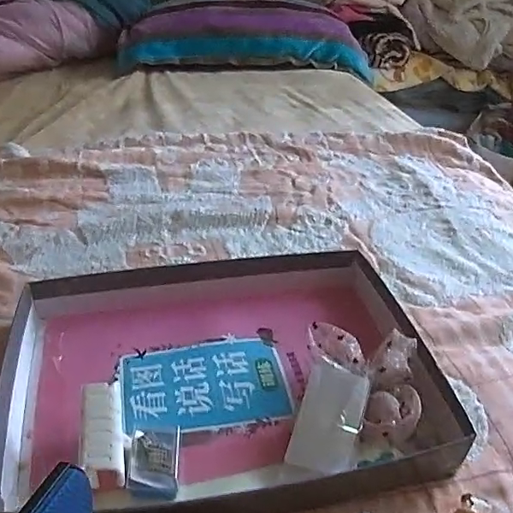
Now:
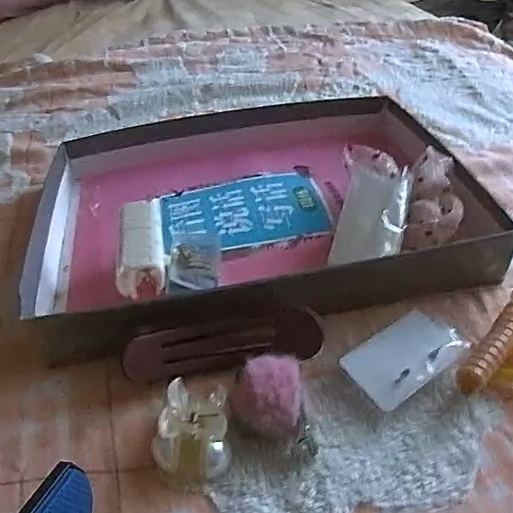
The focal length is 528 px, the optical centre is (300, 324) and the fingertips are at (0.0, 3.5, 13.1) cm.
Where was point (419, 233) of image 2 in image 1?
[376, 434]
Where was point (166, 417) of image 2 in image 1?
out of view
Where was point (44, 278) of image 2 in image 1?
[8, 448]
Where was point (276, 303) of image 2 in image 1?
out of view
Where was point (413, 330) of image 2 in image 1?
out of view
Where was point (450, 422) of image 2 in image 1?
out of view
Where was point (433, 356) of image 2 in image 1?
out of view
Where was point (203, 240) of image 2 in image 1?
[164, 423]
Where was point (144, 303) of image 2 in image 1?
[104, 507]
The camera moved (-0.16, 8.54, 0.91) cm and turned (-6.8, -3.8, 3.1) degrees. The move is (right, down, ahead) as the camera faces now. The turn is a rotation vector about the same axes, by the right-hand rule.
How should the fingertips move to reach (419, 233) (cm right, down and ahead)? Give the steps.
Same point in image 1: (376, 434)
Lens distortion: small
Corrected for the turn = (376, 434) rotated by (6.8, 3.8, -3.1) degrees = (415, 366)
Parallax in y = 366 - 233 = 133 px
Pixels from centre = 366 - 324 = 42 px
Depth = (focal length * move down - pixels from centre * move ahead) / parallax = (528 * 8.54 - 42 * 0.91) / 133 = (4509.12 - 38.22) / 133 = 4470.9 / 133 = 33.6 cm
Right of the camera ≈ 7.8 cm
Down from the camera ≈ -5.9 cm
Offset = (right, down, depth) - fingertips = (7.8, -5.9, 33.6) - (0.0, 3.5, 13.1) = (7.8, -9.4, 20.5) cm
Between the fingers? no
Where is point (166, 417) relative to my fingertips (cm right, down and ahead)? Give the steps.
Same point in image 1: out of view, so can't triangulate
Depth by eye ≈ 23.7 cm
Right of the camera ≈ -6.2 cm
Down from the camera ≈ 4.3 cm
Offset = (right, down, depth) - fingertips = (-6.2, 4.3, 23.7) - (0.0, 3.5, 13.1) = (-6.2, 0.8, 10.6) cm
Between the fingers? no
